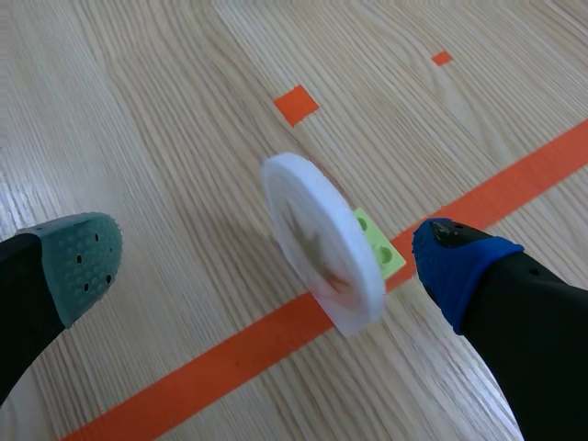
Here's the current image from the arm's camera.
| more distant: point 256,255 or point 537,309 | Point 256,255 |
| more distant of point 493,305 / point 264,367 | Point 264,367 |
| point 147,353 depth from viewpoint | 16.4 centimeters |
